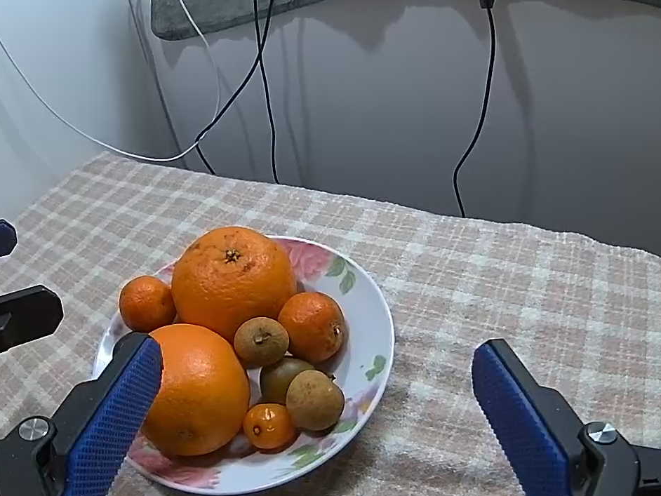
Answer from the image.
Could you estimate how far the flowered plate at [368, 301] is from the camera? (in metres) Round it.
It's 0.25 metres away.
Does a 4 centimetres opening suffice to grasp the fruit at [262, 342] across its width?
Yes
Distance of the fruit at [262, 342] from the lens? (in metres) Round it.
I'd estimate 0.21 metres.
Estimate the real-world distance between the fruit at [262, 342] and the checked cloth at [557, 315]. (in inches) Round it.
About 7 inches apart.
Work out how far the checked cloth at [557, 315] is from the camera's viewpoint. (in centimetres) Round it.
Looks like 25 centimetres.
